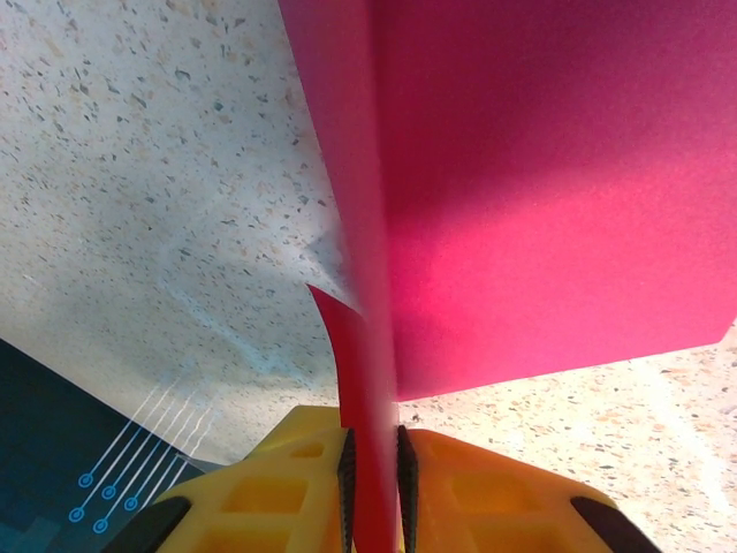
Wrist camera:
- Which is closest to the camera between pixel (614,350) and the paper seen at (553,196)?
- The paper seen at (553,196).
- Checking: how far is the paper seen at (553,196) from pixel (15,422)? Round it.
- 73 cm.
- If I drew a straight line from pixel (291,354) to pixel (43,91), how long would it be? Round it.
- 14 cm.
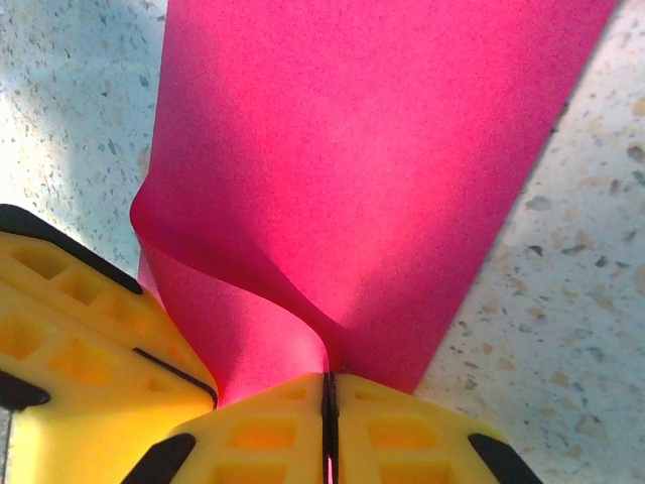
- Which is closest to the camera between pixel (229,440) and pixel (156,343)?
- Pixel (229,440).
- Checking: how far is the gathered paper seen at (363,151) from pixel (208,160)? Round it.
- 4 cm.
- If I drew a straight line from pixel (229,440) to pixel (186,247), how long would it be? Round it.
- 6 cm.
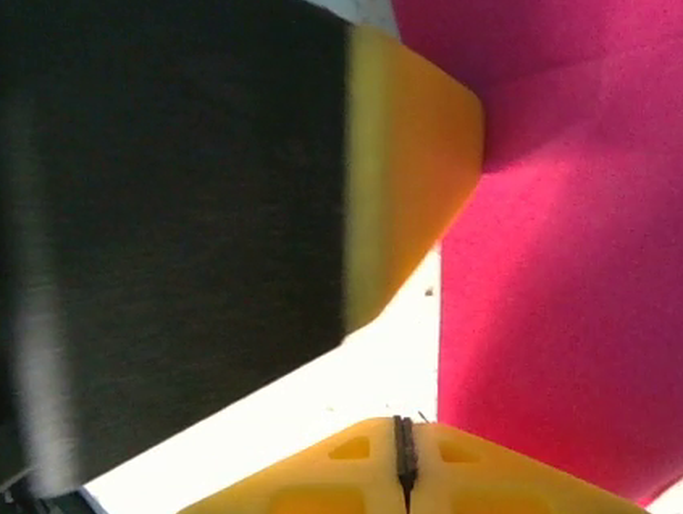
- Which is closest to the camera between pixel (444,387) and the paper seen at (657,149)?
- The paper seen at (657,149).
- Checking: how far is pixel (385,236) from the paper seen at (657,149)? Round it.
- 4 cm.
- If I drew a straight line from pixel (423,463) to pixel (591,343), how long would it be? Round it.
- 4 cm.
